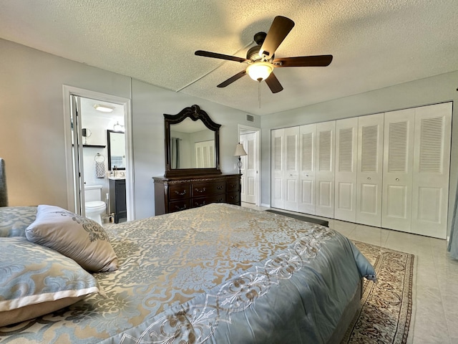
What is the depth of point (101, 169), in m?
4.180
